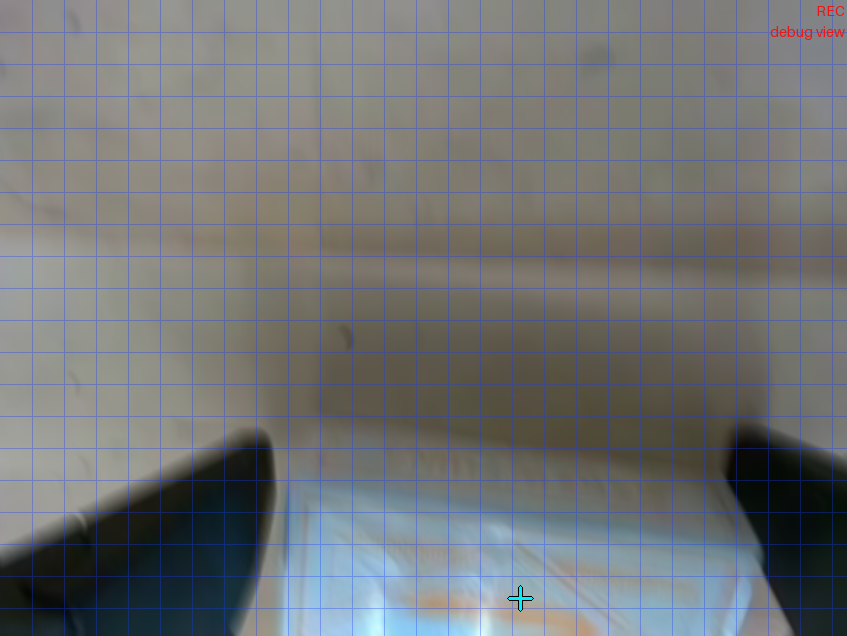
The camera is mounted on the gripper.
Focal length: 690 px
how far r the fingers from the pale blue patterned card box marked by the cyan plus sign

1.0 inches.

